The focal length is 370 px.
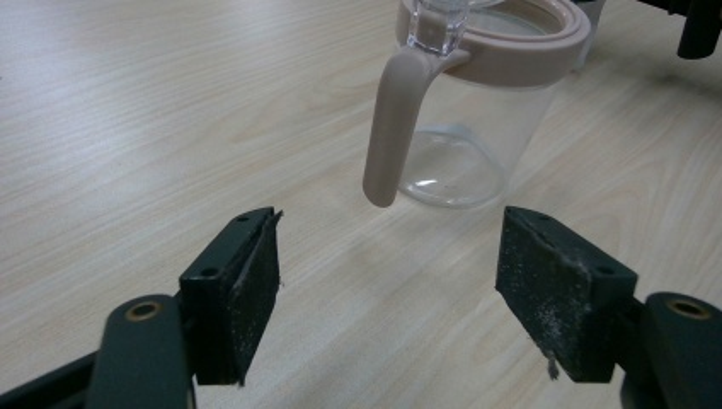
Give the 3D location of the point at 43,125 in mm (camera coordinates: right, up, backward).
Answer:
(-190, 48, -219)

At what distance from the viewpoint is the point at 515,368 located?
0.482 feet

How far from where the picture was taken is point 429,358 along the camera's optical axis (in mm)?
147

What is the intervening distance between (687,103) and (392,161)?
0.991 feet

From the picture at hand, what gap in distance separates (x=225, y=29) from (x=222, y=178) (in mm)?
186

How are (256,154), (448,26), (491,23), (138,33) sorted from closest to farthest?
(448,26), (491,23), (256,154), (138,33)

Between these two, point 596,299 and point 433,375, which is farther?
point 433,375

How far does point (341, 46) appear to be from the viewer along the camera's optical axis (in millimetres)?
318

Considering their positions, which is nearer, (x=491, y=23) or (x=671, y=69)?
(x=491, y=23)

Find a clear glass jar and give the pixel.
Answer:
(477, 118)

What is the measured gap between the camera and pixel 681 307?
62mm

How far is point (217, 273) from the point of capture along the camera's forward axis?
0.226 ft

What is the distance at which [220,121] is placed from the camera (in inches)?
9.31

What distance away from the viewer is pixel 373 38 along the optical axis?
33.3 cm

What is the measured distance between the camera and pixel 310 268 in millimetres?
171

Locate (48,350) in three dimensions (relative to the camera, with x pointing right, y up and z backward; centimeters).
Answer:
(-11.7, -5.5, -13.8)

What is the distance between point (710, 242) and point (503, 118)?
0.490 feet

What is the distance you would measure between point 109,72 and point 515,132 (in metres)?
0.275
